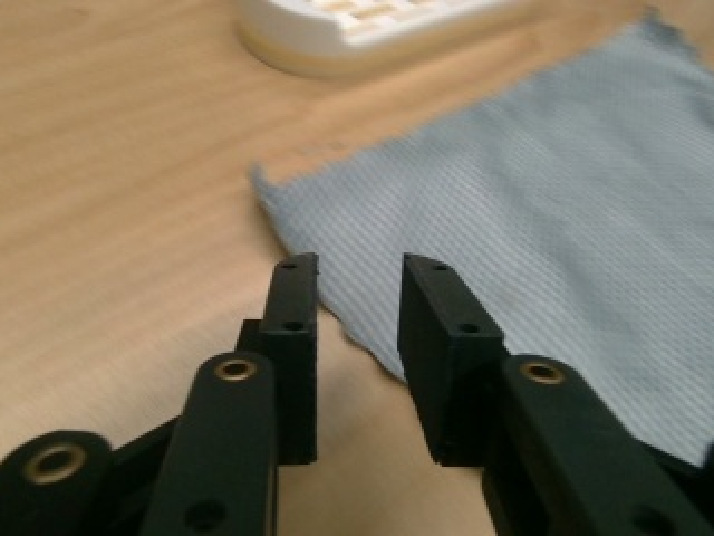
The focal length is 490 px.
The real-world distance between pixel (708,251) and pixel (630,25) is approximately fourteen centimetres.
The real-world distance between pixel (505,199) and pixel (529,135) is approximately four centimetres.
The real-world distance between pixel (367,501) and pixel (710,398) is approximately eleven centimetres.
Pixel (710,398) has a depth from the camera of fifteen centimetres.
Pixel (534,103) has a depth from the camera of twenty-one centimetres.
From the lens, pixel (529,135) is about nineteen centimetres away.
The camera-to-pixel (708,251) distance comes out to eighteen centimetres.
